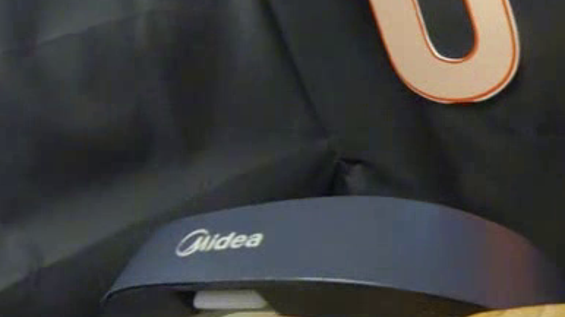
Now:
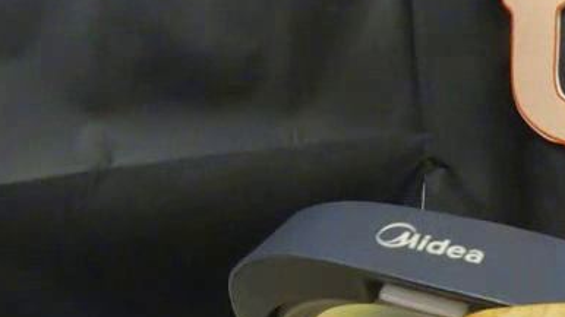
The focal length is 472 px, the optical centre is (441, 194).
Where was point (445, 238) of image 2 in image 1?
[231, 231]
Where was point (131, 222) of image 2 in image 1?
[85, 307]
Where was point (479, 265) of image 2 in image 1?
[260, 247]
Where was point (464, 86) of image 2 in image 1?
[349, 79]
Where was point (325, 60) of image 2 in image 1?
[207, 96]
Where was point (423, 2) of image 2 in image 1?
[282, 11]
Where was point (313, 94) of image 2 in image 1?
[208, 131]
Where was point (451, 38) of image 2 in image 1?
[320, 37]
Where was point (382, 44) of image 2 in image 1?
[257, 64]
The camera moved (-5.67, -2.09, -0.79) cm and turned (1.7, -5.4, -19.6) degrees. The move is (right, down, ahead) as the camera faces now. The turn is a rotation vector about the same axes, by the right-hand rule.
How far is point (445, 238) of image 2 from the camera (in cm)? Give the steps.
Same point in image 1: (231, 231)
Lens distortion: too large to triangulate
Estimated depth ≈ 15.7 cm
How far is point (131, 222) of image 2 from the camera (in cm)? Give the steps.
Same point in image 1: (85, 307)
Lens distortion: too large to triangulate
Estimated depth ≈ 62.5 cm
